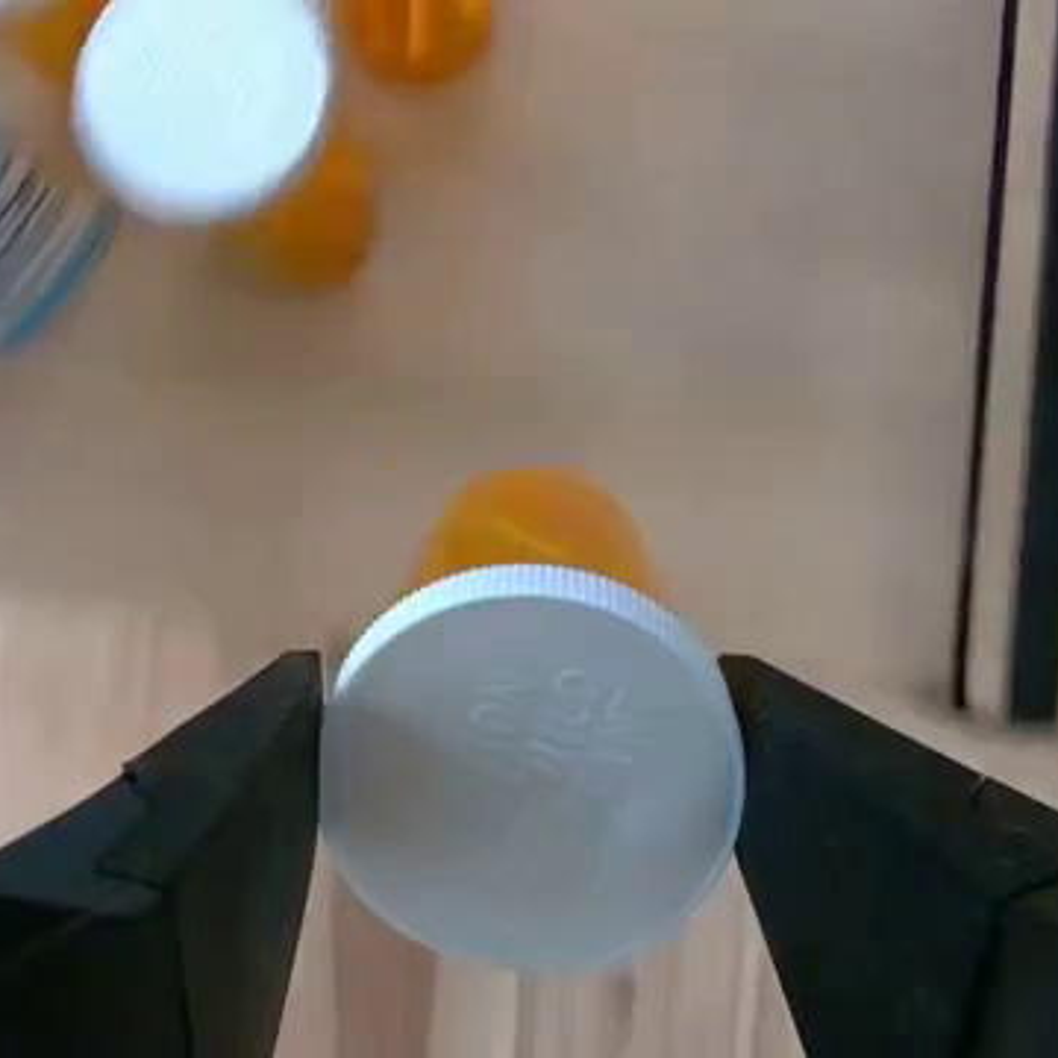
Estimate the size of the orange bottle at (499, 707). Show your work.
Physical size ≈ 4.2 cm
Opposite edges: (375, 622), (727, 863)
Apparent size = √((727 - 375)² + (863 - 622)²) = 427 px
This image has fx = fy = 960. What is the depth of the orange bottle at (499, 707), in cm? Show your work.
Depth = focal length × physical size / apparent size = 960 × 4.2 / 427 = 9.4 cm
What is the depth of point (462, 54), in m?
0.225
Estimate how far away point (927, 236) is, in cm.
21.2
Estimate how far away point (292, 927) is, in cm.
9.0
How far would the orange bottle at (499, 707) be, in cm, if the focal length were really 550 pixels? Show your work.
Depth = focal length × physical size / apparent size = 550 × 4.2 / 427 = 5.4 cm
